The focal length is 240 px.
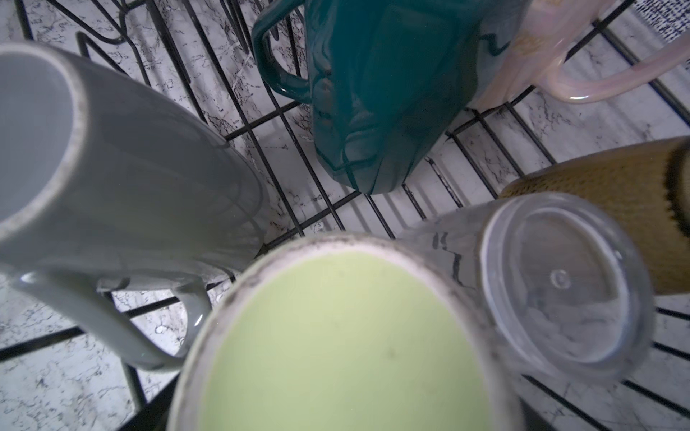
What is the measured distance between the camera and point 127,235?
0.074 meters

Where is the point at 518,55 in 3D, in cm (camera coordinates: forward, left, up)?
(13.4, -10.2, 8.0)

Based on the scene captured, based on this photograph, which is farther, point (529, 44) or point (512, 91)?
point (512, 91)

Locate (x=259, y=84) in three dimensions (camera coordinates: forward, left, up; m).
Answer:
(0.214, 0.068, 0.103)

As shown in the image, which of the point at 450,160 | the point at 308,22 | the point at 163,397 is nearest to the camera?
the point at 163,397

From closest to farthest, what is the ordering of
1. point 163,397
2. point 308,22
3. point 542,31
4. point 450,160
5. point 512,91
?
point 163,397
point 308,22
point 542,31
point 512,91
point 450,160

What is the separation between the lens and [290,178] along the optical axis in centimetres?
19.2

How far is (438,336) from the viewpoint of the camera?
62 millimetres

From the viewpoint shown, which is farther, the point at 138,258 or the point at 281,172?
the point at 281,172

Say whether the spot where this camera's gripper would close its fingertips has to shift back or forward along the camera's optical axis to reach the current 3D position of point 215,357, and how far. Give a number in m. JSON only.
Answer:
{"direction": "back", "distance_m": 0.037}

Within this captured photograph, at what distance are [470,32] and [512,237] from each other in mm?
57

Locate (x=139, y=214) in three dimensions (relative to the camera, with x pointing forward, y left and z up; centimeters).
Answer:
(7.4, 6.0, -0.2)

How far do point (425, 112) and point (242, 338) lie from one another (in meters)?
0.087

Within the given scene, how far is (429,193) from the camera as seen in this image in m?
0.189

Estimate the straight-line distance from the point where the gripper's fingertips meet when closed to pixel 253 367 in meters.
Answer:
0.045

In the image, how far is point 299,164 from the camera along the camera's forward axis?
0.195 m

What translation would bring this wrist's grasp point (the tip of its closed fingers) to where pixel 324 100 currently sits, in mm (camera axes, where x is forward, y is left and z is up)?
(4, 5, 93)

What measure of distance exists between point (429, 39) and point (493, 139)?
0.557 feet

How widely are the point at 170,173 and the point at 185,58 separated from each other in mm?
201

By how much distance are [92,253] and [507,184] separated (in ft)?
0.790

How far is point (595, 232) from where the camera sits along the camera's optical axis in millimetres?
76

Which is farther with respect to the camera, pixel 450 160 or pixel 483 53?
pixel 450 160

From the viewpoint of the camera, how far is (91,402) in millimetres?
157

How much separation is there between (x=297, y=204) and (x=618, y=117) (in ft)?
0.943

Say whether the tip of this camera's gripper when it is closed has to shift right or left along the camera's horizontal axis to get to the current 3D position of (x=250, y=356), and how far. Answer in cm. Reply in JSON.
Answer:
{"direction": "left", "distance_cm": 2.2}

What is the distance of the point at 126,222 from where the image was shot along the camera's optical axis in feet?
0.235

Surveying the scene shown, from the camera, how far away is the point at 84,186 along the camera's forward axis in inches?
2.34
